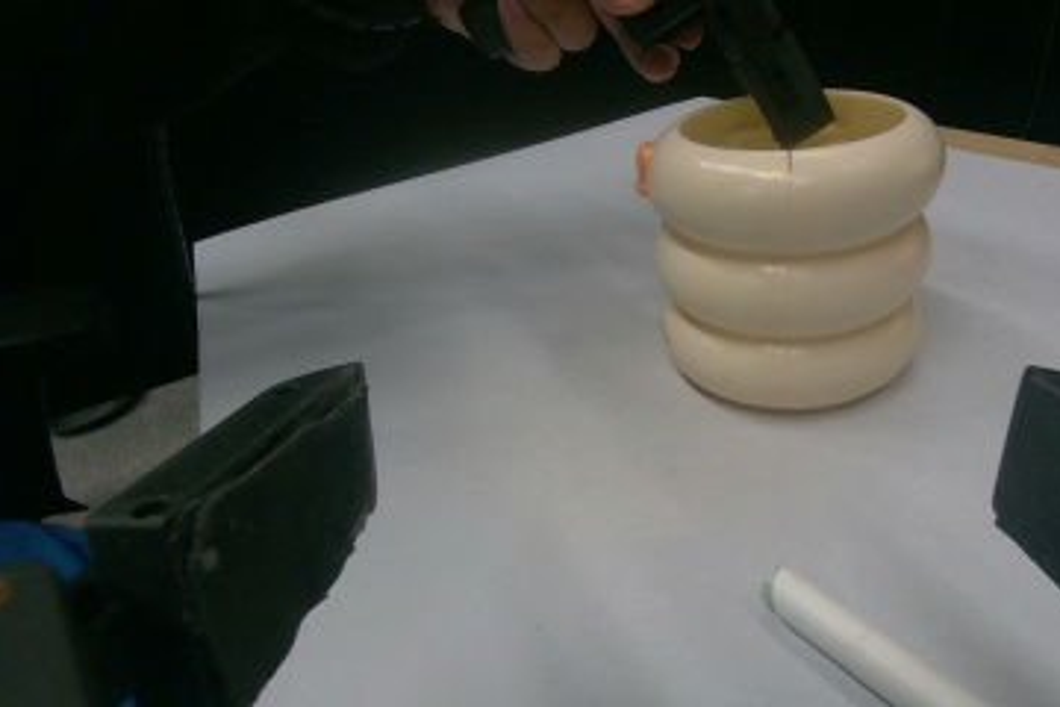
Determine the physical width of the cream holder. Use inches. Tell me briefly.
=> The cream holder is approximately 3.6 inches in width.
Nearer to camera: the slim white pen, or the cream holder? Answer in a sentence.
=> Of the cream holder and the slim white pen, the one nearer the lens is the slim white pen.
